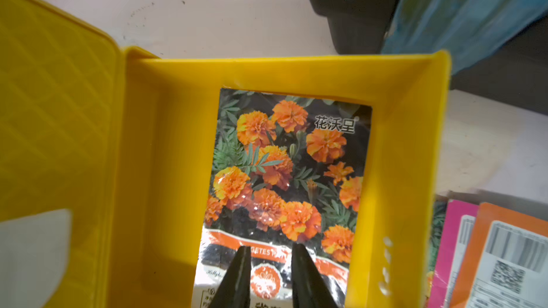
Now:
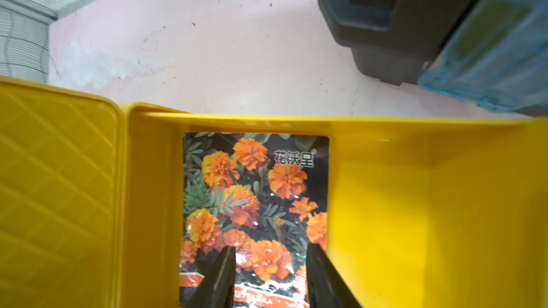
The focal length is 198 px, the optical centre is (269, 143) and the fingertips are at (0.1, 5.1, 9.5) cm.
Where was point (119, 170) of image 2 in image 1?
[116, 103]
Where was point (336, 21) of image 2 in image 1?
out of view
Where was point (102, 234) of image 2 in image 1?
[99, 157]
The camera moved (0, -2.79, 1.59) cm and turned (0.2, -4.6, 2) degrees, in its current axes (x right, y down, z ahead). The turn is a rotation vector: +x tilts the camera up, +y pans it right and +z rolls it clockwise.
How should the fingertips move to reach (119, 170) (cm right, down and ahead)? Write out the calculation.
In image 1: (116, 103)
Lens distortion: small, but non-square pixels can throw off triangulation
Depth: about 9.7 cm
Right of the camera = (x - centre x) * depth / focal length = (119 - 269) * 9.7 / 198 = -7.3 cm
Down from the camera = (y - centre y) * depth / focal length = (170 - 143) * 9.7 / 198 = 1.3 cm
From the fingertips = (right, down, depth) - fingertips = (-7.3, 1.3, 9.7) - (0.1, 5.1, 9.5) = (-7.4, -3.8, 0.2) cm
Between the fingers? no
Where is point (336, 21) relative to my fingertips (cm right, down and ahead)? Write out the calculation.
In image 1: out of view, so can't triangulate
Depth: about 9.3 cm
Right of the camera: about 3.2 cm
Down from the camera: about -5.4 cm
From the fingertips = (right, down, depth) - fingertips = (3.2, -5.4, 9.3) - (0.1, 5.1, 9.5) = (3.1, -10.5, -0.2) cm
Between the fingers? no
